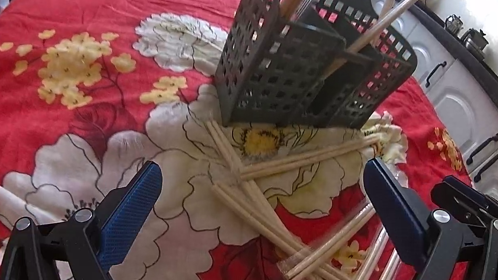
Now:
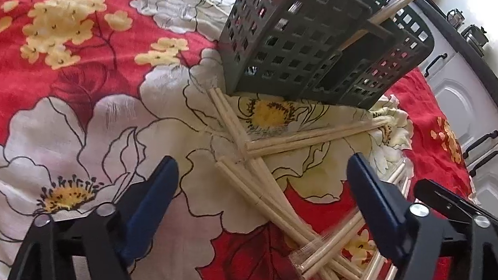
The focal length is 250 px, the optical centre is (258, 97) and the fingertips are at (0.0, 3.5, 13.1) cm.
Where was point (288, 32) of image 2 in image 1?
[271, 68]
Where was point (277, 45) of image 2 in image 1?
[262, 80]
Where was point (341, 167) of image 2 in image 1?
[330, 185]
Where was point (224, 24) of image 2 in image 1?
[218, 60]
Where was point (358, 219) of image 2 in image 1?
[347, 231]
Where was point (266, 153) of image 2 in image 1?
[258, 176]
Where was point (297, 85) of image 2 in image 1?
[286, 112]
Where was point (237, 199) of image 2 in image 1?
[232, 216]
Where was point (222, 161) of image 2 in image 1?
[217, 185]
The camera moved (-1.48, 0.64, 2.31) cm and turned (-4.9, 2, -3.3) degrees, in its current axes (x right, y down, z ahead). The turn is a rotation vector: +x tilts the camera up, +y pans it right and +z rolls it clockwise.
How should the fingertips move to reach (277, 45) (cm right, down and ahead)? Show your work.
Same point in image 1: (262, 80)
Lens distortion: small
With the camera's turn undone = (262, 80) rotated by (4.9, -2, 3.3) degrees = (255, 58)
Shift in x = 255 − 277 = -22 px
Pixels from centre = 255 − 258 = -3 px
Depth = (focal length × move right − pixels from centre × move ahead) ÷ shift = (250 × (-1.48) − (-3) × 2.31) ÷ (-22) = (-370 − (-6.93)) ÷ (-22) = -363.07 ÷ (-22) = 16.5 cm
Right of the camera = (x − centre x) × depth ÷ focal length = (277 − 258) × 16.5 ÷ 250 = 1.3 cm
Down from the camera = (y − centre y) × depth ÷ focal length = (45 − 97) × 16.5 ÷ 250 = -3.4 cm
Offset = (right, down, depth) − fingertips = (1.3, -3.4, 16.5) − (0.0, 3.5, 13.1) = (1.3, -6.9, 3.4) cm
Between the fingers? no
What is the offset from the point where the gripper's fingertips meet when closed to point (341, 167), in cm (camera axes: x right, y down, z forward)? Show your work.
Same point in image 1: (330, 185)
Lens distortion: small
With the camera's turn undone = (330, 185) rotated by (4.9, -2, 3.3) degrees = (315, 165)
Shift in x = 315 − 341 = -26 px
Pixels from centre = 315 − 258 = 57 px
Depth = (focal length × move right − pixels from centre × move ahead) ÷ shift = (250 × (-1.48) − 57 × 2.31) ÷ (-26) = (-370 − 131.67) ÷ (-26) = -501.67 ÷ (-26) = 19.3 cm
Right of the camera ≈ 6.8 cm
Down from the camera ≈ 5.8 cm
Offset = (right, down, depth) − fingertips = (6.8, 5.8, 19.3) − (0.0, 3.5, 13.1) = (6.8, 2.3, 6.2) cm
Between the fingers? no
